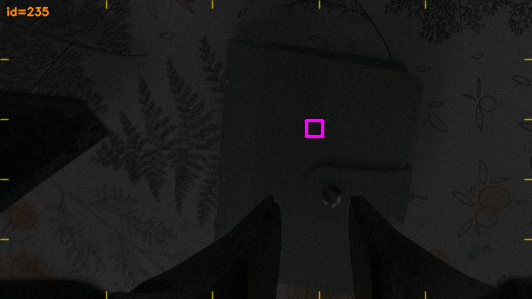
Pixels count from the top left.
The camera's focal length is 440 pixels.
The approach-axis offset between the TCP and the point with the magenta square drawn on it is 0.04 m.
